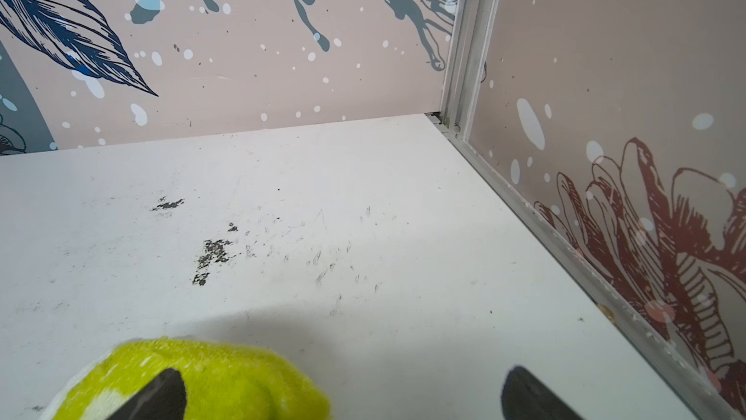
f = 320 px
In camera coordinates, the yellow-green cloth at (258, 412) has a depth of 12.3 cm.
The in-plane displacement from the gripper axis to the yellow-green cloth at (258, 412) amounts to 3.3 cm to the left and 3.4 cm down.
